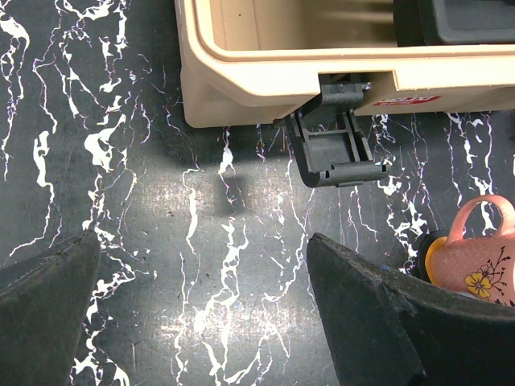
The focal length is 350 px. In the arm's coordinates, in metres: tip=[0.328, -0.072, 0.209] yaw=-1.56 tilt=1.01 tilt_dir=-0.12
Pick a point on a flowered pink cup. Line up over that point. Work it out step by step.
Flowered pink cup: at (496, 267)
Where the gripper would land: (164, 237)
Gap right in the picture ≈ 0.283 m
Gap up in the picture ≈ -0.026 m
Picture right, in the arm's axes = (cos(yaw), sin(yaw)) = (cos(-1.56), sin(-1.56)) = (0.011, -1.000)
Picture up, in the arm's axes = (-sin(yaw), cos(yaw)) = (1.000, 0.011)
Move = gap right * picture right + gap up * picture up = 0.283 * (0.011, -1.000) + (-0.026) * (1.000, 0.011) = (-0.023, -0.283) m
Target = tip + move = (0.328, -0.072) + (-0.023, -0.283) = (0.305, -0.355) m
Distance to move = sqrt((-0.023)^2 + (-0.283)^2) = 0.284 m
Lined up before the move (within 0.02 m)? 0.284 >= 0.02, so no
